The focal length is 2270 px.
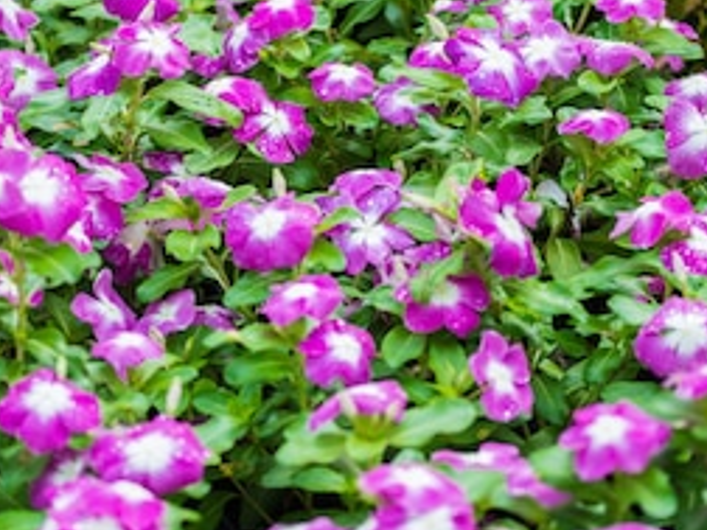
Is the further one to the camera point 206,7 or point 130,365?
point 206,7

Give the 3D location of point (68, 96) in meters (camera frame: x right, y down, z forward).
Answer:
(-0.35, -0.20, 2.75)

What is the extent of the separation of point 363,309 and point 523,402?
0.24 m

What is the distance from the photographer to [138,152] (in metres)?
2.78

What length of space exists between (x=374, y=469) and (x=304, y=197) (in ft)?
1.92

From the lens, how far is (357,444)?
2.19 m

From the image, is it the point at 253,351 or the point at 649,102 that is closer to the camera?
the point at 253,351

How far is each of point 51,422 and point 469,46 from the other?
805 mm

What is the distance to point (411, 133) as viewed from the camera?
2.82 meters

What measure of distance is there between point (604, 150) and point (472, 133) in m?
0.16

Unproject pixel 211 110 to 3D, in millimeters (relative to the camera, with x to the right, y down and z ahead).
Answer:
(-167, -182, 2676)

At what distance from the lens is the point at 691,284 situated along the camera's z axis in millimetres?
2504

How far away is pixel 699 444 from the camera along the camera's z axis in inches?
82.5

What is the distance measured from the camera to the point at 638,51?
9.25ft

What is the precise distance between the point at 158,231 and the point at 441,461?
561 millimetres

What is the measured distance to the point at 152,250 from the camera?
2624mm

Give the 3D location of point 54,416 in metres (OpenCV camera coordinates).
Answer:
(-0.29, 0.15, 2.20)

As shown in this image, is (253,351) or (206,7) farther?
(206,7)

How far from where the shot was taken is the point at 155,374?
238cm

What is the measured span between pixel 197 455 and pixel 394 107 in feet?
2.23

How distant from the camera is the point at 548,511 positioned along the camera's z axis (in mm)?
2112
